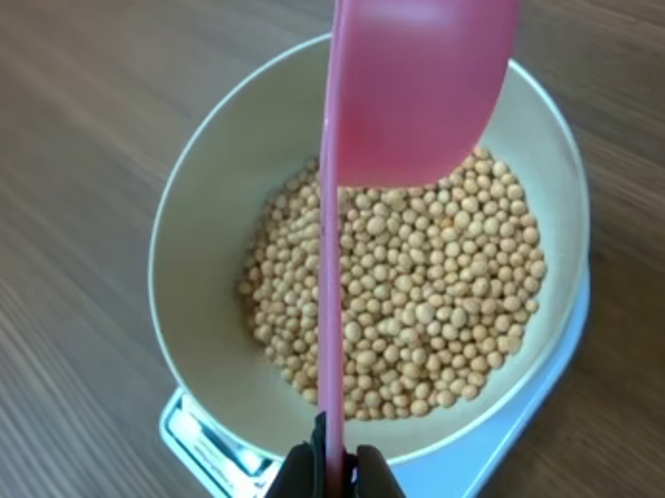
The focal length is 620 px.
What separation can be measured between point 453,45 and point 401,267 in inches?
6.54

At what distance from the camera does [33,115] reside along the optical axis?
18.79 inches

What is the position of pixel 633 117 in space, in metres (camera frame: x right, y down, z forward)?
(0.144, -0.063, 0.295)

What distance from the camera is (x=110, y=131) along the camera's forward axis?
17.26 inches

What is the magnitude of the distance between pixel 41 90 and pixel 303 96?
30.5cm

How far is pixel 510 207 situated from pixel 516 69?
64mm

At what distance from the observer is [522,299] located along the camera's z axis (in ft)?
0.79

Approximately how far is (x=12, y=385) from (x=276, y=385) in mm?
234

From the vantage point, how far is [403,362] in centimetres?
25.1

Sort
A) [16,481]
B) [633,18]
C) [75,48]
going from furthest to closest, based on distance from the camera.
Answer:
1. [75,48]
2. [16,481]
3. [633,18]

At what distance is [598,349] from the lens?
271 millimetres

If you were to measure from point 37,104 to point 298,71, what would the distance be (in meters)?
0.31

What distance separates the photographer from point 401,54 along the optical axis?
101 mm

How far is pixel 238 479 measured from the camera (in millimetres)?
303

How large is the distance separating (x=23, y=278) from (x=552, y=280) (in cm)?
35.4

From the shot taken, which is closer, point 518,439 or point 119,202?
point 518,439

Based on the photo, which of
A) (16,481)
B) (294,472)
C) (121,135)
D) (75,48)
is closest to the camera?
(294,472)

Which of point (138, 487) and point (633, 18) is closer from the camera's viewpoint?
point (633, 18)

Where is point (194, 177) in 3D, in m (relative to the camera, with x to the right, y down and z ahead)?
(-0.059, -0.031, 0.268)

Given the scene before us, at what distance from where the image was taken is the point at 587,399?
10.50 inches

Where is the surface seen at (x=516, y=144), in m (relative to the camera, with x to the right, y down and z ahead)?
(0.072, -0.041, 0.242)

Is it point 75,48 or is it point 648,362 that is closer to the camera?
point 648,362

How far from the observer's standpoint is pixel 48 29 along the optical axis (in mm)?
504
